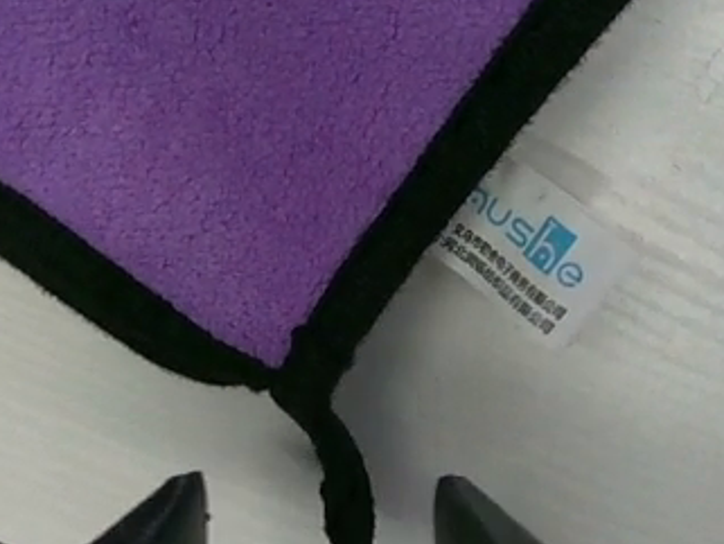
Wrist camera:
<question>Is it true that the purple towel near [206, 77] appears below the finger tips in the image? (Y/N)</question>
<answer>N</answer>
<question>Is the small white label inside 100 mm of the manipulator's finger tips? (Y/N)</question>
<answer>Y</answer>
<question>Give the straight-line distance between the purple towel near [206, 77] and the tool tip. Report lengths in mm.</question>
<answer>69</answer>
